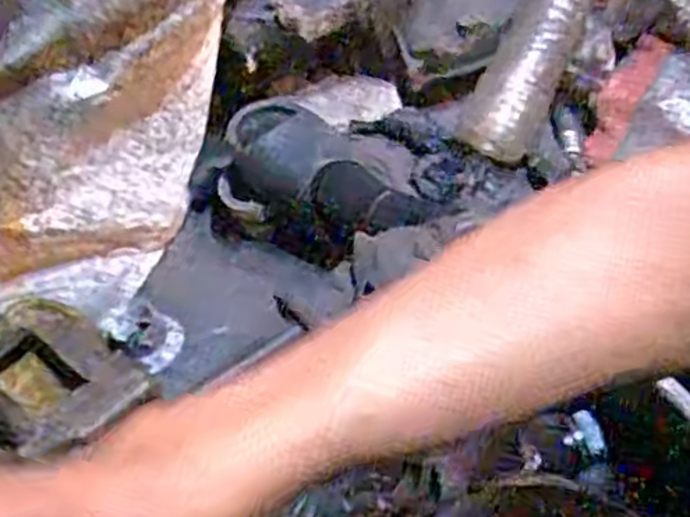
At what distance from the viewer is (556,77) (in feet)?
3.03

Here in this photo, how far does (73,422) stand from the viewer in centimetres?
85.9

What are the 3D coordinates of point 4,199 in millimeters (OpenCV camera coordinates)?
(-310, -61, 845)

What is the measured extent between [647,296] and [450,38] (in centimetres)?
76.5

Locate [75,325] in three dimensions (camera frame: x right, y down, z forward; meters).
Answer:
(-0.262, 0.059, 0.921)

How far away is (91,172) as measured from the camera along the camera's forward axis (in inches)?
34.55

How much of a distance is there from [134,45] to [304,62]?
9.89 inches

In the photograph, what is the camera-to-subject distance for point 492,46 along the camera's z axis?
97.0 cm

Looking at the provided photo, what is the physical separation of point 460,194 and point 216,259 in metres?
0.30

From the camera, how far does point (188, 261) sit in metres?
1.02

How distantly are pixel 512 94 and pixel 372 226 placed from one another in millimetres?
218

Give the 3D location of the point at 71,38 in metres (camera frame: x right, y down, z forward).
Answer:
(-0.227, -0.189, 0.735)

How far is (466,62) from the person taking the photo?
3.221 ft

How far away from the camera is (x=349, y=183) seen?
94.9cm

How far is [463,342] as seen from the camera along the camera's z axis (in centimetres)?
25.1

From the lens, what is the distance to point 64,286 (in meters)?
0.96

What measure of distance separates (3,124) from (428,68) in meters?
0.45

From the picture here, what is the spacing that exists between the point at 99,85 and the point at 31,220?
0.542 ft
